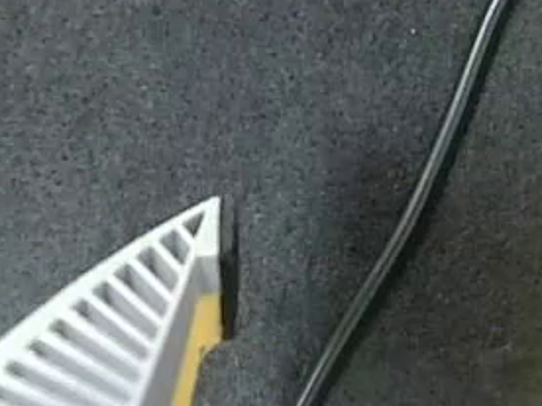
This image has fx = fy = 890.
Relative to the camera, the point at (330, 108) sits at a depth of 152 mm.
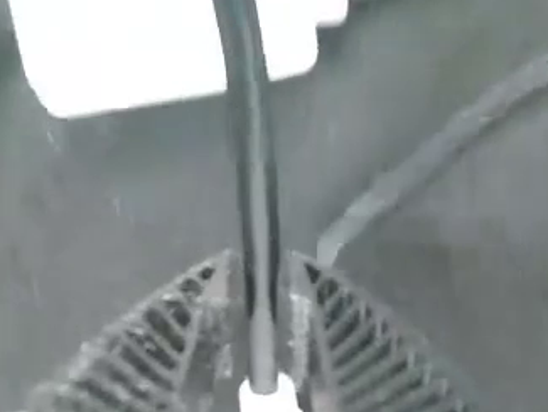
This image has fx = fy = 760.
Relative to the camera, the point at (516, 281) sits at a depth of 167 mm.
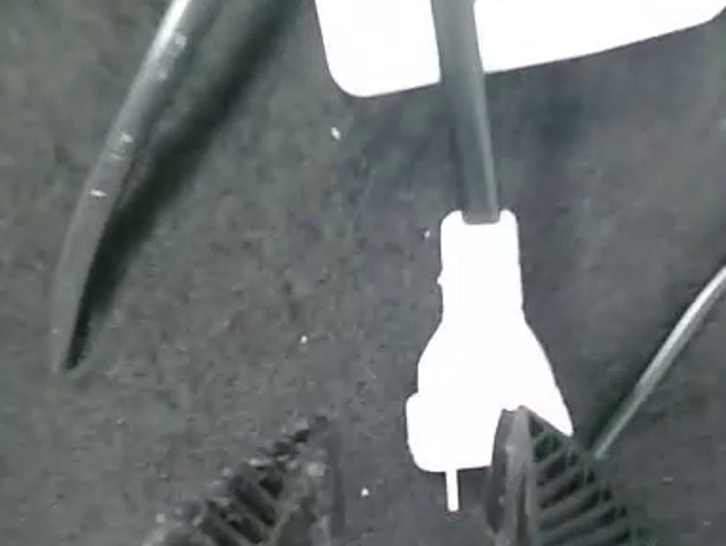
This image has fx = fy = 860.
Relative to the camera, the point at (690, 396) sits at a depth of 136 mm.
